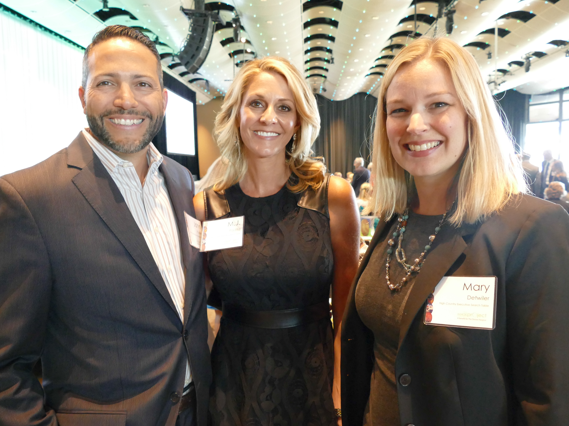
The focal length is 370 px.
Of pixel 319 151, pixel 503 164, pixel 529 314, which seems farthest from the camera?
pixel 319 151

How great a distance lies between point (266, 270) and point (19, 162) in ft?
19.6

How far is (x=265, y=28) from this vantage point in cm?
687

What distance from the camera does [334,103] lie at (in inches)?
721

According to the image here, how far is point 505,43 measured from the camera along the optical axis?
8748mm

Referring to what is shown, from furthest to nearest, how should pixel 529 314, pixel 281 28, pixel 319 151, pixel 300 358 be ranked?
pixel 319 151, pixel 281 28, pixel 300 358, pixel 529 314

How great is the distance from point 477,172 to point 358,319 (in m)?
0.60

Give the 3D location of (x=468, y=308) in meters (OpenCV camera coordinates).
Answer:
(0.46, 0.24, 0.93)

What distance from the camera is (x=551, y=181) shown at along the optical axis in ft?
27.5

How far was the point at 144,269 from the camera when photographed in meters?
1.08

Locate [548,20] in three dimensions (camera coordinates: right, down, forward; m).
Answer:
(5.02, -3.68, 7.12)

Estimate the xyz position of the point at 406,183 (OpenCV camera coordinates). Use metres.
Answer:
(0.44, -0.11, 1.32)

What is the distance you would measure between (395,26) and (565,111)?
958 cm

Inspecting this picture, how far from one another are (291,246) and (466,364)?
756 millimetres

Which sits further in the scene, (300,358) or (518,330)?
(300,358)

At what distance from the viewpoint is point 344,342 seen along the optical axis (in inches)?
49.7

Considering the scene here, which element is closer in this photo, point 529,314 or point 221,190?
point 529,314

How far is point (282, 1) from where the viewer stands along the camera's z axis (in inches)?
228

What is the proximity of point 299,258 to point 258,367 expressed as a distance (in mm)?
465

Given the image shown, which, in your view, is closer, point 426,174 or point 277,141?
point 426,174

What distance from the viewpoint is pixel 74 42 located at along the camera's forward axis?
21.7ft

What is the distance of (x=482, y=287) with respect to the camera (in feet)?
3.05

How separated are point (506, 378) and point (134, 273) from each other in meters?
1.05
